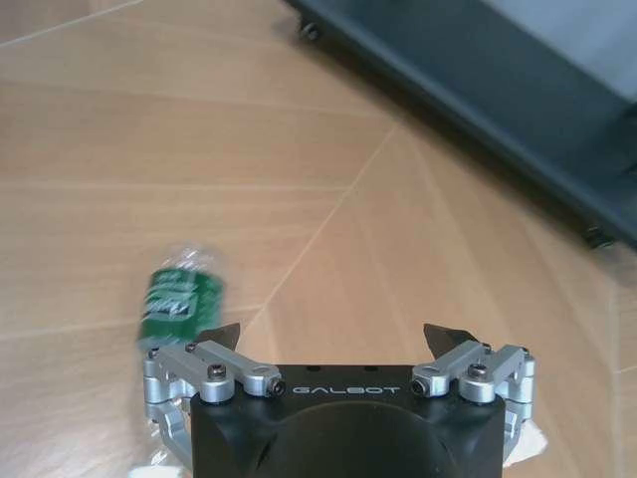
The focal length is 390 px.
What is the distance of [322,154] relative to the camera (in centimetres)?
50.8

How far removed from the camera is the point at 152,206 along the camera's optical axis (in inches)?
15.01

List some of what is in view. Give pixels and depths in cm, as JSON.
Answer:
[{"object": "green bottle", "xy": [181, 295], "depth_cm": 28.6}]

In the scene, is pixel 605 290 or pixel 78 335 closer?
pixel 78 335

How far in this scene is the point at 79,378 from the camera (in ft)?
0.948

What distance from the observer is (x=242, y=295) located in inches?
14.54

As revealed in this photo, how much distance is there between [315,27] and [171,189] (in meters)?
0.394

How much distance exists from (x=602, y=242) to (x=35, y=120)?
755 mm

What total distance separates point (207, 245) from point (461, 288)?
30.2 cm

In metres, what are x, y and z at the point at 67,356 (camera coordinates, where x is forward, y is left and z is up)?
(0.293, 0.188, -0.086)

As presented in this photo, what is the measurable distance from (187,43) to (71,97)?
7.24 inches

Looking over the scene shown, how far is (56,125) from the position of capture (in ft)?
1.277

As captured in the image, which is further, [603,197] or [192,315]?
[603,197]

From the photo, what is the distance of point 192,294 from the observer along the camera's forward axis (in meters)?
0.289

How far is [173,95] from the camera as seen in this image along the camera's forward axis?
468 millimetres

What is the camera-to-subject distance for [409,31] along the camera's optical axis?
0.587 meters

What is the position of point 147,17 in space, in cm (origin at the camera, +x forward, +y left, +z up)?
(52.5, 22.7, 30.6)

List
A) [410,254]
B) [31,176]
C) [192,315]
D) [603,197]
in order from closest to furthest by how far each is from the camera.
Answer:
1. [192,315]
2. [31,176]
3. [410,254]
4. [603,197]
